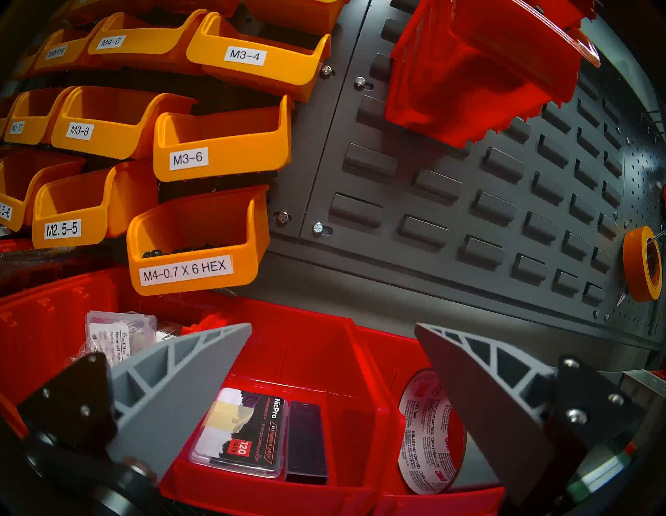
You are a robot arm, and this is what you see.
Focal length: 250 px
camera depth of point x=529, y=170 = 0.264 m.
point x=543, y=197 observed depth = 0.270 m.
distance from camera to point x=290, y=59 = 0.150 m.
